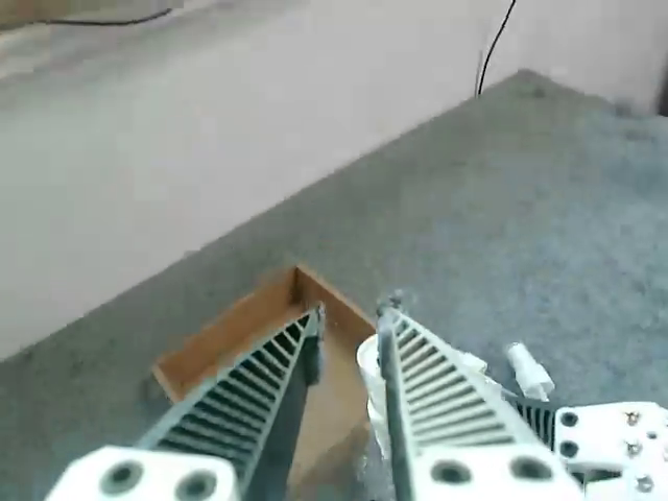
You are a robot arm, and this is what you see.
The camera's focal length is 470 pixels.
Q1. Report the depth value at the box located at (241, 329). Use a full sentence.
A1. The camera sees the box located at (241, 329) at a depth of 42.5 cm.

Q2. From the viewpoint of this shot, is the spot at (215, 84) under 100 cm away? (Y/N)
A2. Y

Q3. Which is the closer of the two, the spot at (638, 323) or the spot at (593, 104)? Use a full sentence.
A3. For the spot at (638, 323) versus the spot at (593, 104), closer to the camera is the spot at (638, 323).

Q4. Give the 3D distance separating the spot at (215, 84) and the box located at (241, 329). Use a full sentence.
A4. Measured point to point, the spot at (215, 84) and the box located at (241, 329) are 23.9 cm apart.

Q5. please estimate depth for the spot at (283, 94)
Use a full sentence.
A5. The spot at (283, 94) lies at roughly 51.5 cm from the camera.

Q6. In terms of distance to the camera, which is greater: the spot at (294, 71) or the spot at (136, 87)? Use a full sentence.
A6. Of the pair the spot at (294, 71) and the spot at (136, 87), the one farther out is the spot at (294, 71).

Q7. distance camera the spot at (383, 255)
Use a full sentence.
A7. In this image, the depth of the spot at (383, 255) is roughly 48.9 cm.

